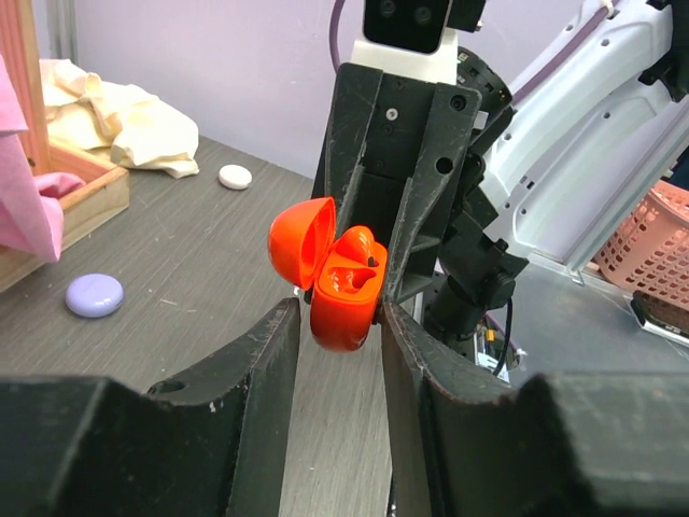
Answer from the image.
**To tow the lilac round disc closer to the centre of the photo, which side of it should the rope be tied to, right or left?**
right

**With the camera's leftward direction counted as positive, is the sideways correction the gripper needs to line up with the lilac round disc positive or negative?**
positive

